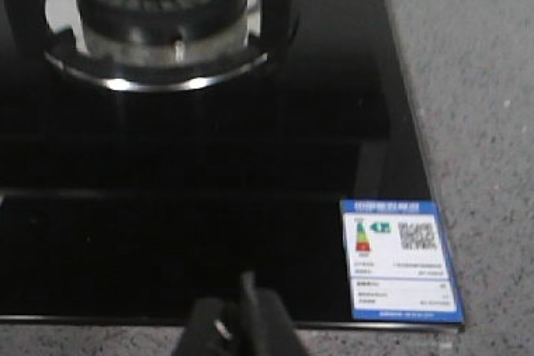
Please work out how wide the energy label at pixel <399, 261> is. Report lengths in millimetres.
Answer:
47 millimetres
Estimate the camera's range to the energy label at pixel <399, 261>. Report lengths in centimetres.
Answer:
31.2 centimetres
